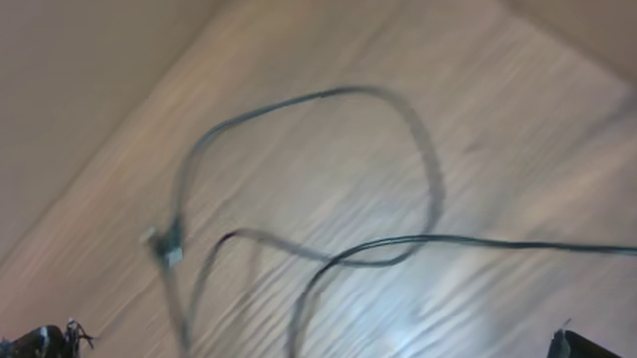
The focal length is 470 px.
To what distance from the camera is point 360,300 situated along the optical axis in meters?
0.416

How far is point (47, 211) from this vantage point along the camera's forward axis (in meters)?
0.559

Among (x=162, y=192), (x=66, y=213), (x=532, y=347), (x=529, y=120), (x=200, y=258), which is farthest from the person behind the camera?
(x=66, y=213)

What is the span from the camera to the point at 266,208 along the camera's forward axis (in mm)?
464

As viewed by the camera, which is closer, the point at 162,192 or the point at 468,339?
the point at 468,339

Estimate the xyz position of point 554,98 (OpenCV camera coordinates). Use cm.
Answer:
(19.8, -6.8, 39.5)

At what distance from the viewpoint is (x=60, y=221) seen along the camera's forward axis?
550 mm

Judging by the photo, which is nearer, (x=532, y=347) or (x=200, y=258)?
(x=532, y=347)

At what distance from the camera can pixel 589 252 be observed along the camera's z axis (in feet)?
1.195

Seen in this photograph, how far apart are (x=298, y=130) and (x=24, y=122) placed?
27.1 centimetres

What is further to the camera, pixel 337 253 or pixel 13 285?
pixel 13 285

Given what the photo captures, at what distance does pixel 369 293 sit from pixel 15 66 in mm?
376

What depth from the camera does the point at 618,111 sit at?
0.377m

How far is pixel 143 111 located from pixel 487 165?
1.236ft

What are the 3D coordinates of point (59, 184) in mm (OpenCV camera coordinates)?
(-300, 6, 543)

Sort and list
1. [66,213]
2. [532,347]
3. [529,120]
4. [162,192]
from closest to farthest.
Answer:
[532,347] → [529,120] → [162,192] → [66,213]

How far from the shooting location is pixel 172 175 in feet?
1.672

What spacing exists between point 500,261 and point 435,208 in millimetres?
68

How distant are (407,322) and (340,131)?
0.603 feet

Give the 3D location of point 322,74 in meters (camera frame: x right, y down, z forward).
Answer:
(0.004, -0.104, 0.473)

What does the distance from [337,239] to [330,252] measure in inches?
0.54

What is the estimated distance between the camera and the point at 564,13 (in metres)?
0.371

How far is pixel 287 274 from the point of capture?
443mm
